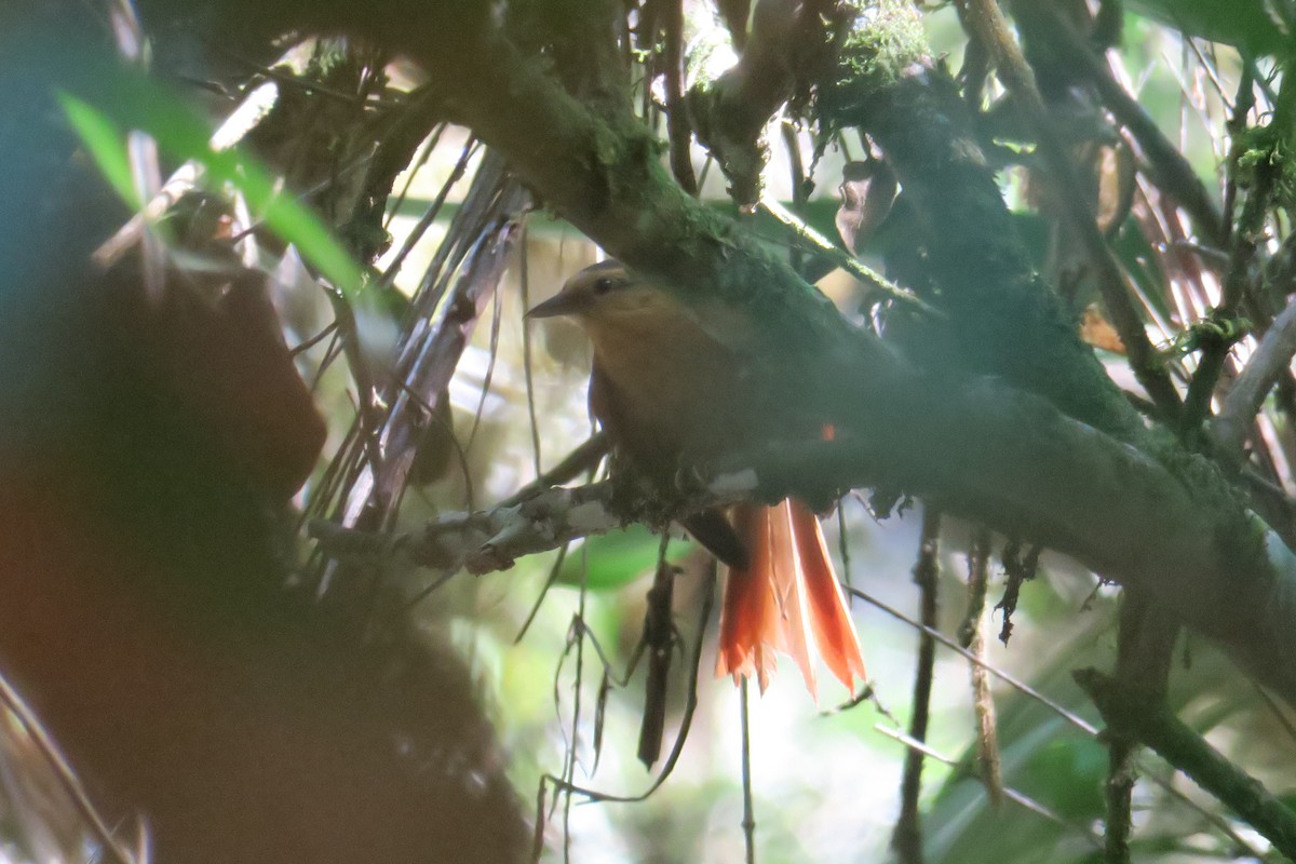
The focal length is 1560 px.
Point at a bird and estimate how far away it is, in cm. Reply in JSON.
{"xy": [699, 419], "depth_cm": 53.9}
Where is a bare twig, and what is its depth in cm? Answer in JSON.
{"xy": [980, 671], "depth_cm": 49.5}
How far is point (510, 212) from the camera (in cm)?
48.7
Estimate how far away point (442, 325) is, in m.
0.479
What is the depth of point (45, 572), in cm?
35.4
